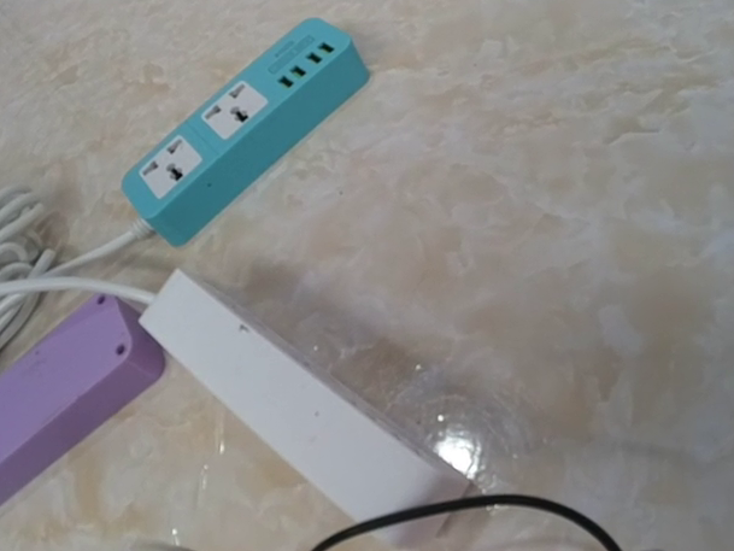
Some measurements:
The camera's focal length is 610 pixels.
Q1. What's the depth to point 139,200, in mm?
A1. About 337 millimeters

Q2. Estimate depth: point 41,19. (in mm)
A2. About 582 millimeters

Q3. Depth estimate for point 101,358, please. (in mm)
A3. About 292 millimeters

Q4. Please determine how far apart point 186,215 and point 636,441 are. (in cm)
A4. About 25.7 centimeters

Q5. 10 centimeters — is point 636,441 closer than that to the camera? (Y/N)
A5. N

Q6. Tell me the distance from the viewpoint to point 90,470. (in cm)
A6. About 30.1 centimeters

